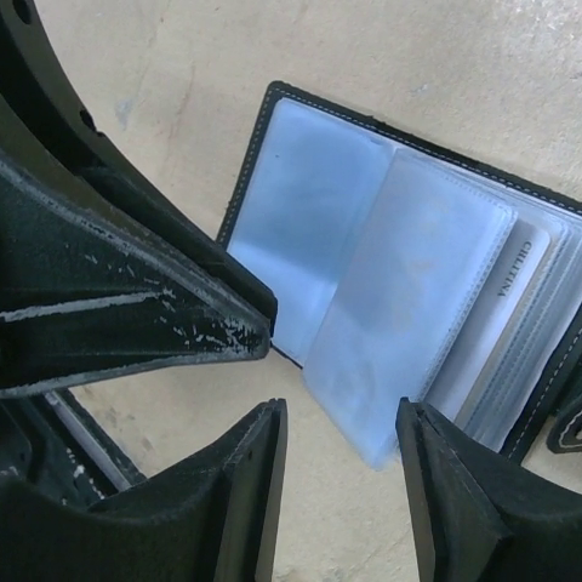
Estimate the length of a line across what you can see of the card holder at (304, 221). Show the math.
Physical size ≈ 10.6 cm
Opposite edges: (362, 453), (480, 163)
Size in pixels = √((480 - 362)² + (453 - 163)²) = 313 px
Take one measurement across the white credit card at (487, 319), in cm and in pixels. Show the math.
Physical size ≈ 1.1 cm
Opposite edges: (470, 310), (505, 328)
Size in pixels = √((505 - 470)² + (328 - 310)²) = 39 px
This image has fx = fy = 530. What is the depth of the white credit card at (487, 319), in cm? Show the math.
Distance = focal length × physical size / size in pixels = 530 × 1.1 / 39 = 14.9 cm
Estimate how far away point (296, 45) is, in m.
0.225
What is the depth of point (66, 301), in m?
0.138
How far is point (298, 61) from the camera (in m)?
0.224
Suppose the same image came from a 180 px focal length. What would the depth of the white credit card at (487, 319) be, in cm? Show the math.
Distance = focal length × physical size / size in pixels = 180 × 1.1 / 39 = 5.1 cm
